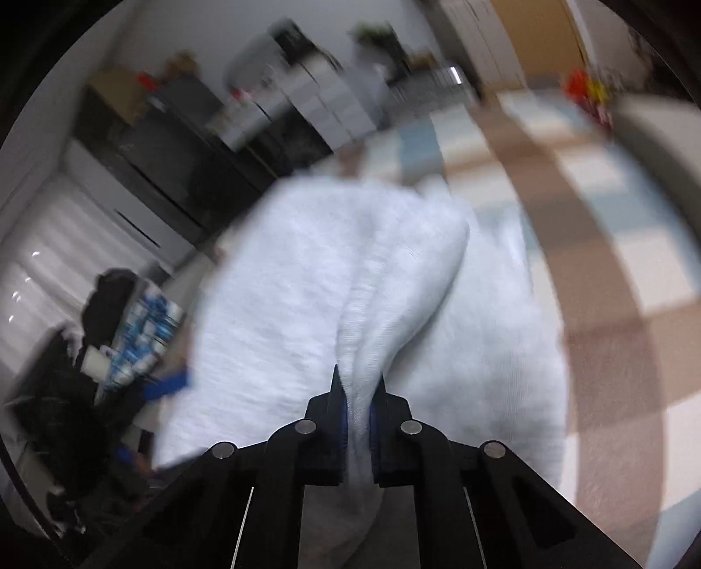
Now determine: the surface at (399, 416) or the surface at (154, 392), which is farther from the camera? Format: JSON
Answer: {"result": "surface at (154, 392)"}
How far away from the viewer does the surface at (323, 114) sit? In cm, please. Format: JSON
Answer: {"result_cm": 134.4}
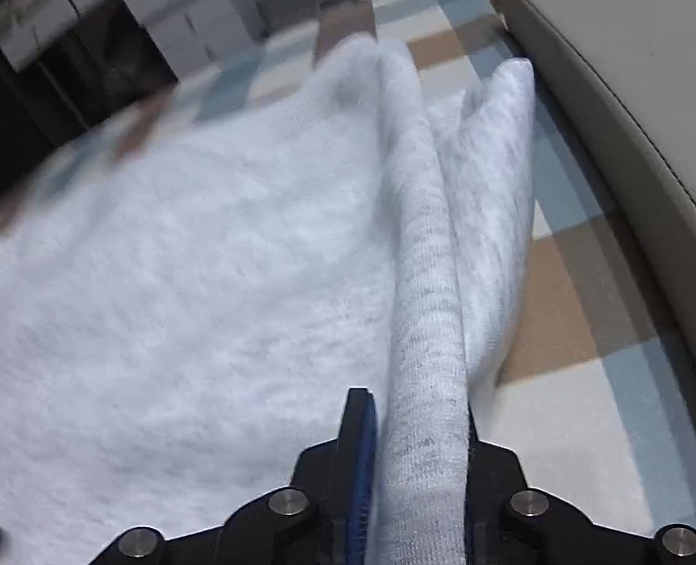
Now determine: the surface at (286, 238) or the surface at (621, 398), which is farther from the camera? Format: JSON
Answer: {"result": "surface at (286, 238)"}
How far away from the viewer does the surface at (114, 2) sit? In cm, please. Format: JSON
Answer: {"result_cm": 163.0}
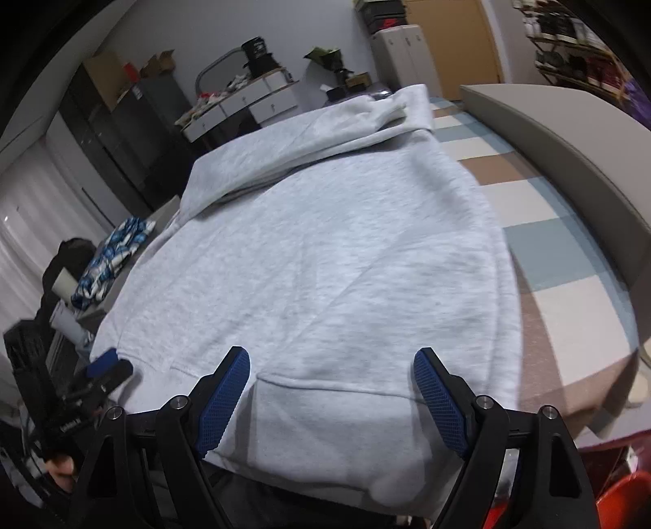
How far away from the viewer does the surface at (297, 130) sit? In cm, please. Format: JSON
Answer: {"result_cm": 35.1}
